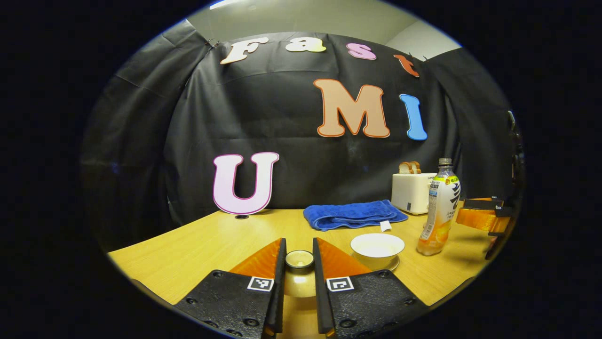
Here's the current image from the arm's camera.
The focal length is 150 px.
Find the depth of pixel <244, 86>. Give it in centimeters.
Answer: 58.5 centimeters
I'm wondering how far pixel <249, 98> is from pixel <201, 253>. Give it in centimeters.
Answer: 67.9 centimeters
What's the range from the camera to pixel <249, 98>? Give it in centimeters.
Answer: 58.6 centimeters
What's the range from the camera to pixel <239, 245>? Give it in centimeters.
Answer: 28.2 centimeters
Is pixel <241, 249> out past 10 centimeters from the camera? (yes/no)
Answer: yes
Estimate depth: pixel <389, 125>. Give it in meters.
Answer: 0.582 meters
